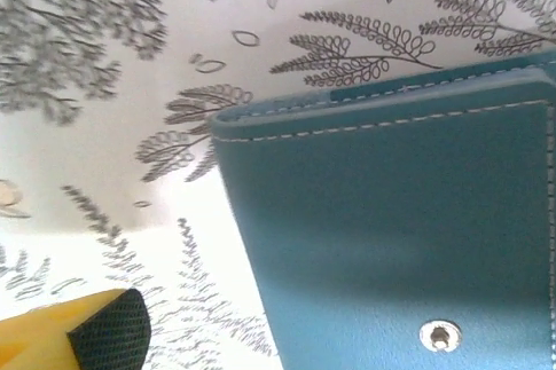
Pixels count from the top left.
side-to-side offset of the dark teal card holder near (410, 236) from fingertips
(in cm) Answer in JSON. Count right as positive.
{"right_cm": 1.1}
I'm the arm. In my wrist camera, how far is the dark teal card holder near (410, 236) above or below where I'm pointing (cm)? Answer in JSON. Use signs: + is up.
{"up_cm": 1.8}
